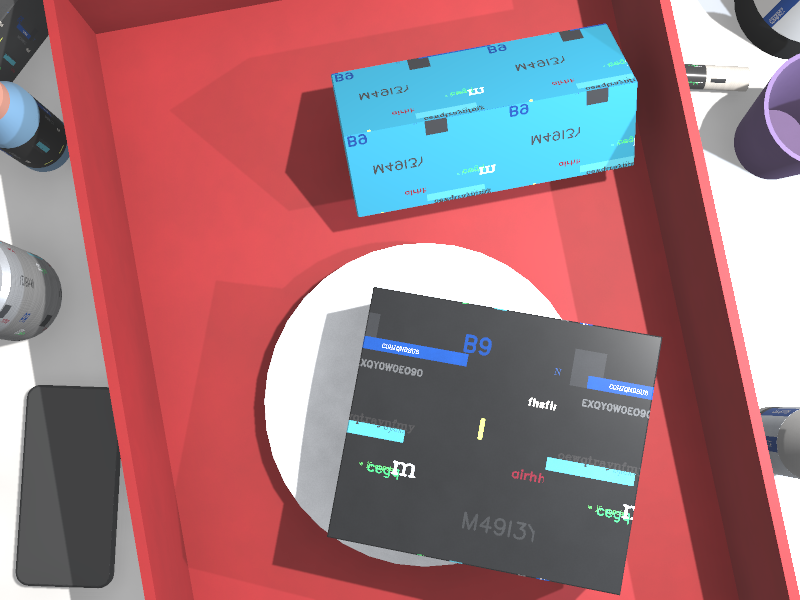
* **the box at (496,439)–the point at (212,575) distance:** 0.244 metres
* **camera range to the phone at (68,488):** 0.819 metres
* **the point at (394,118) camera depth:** 0.753 metres
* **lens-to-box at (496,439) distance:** 0.727 metres
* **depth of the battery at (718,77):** 0.841 metres
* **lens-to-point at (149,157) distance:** 0.846 metres
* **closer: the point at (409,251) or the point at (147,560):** The point at (147,560)
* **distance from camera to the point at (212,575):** 0.820 metres
